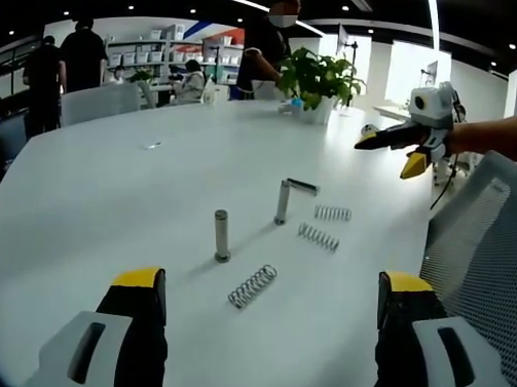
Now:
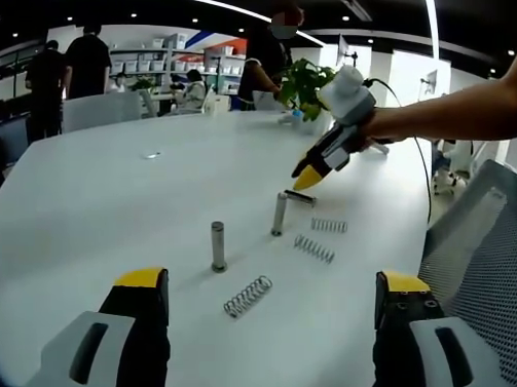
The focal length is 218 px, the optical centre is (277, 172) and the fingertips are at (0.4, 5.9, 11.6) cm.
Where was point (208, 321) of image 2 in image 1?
[211, 313]
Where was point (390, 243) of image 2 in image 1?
[393, 233]
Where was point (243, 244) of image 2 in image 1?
[246, 233]
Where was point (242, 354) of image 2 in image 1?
[247, 346]
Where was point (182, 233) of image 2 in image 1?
[183, 225]
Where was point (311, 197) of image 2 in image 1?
[314, 185]
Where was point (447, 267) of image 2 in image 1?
[449, 259]
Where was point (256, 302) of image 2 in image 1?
[260, 292]
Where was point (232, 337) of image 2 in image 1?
[236, 328]
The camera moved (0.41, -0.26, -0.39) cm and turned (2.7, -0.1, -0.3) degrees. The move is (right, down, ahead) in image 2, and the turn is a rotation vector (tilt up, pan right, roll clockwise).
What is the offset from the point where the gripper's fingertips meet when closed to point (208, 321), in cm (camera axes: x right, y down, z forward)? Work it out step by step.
Same point in image 1: (211, 313)
Lens distortion: too large to triangulate
Depth by eye ≈ 15.0 cm
Right of the camera ≈ -6.0 cm
Down from the camera ≈ 13.0 cm
Offset = (right, down, depth) - fingertips = (-6.0, 13.0, 15.0) - (0.4, 5.9, 11.6) = (-6.4, 7.1, 3.4) cm
Between the fingers? no
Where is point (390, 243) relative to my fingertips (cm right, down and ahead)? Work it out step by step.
Same point in image 1: (393, 233)
Lens distortion: too large to triangulate
Depth by eye ≈ 27.8 cm
Right of the camera ≈ 16.6 cm
Down from the camera ≈ 10.5 cm
Offset = (right, down, depth) - fingertips = (16.6, 10.5, 27.8) - (0.4, 5.9, 11.6) = (16.2, 4.6, 16.2) cm
Between the fingers? no
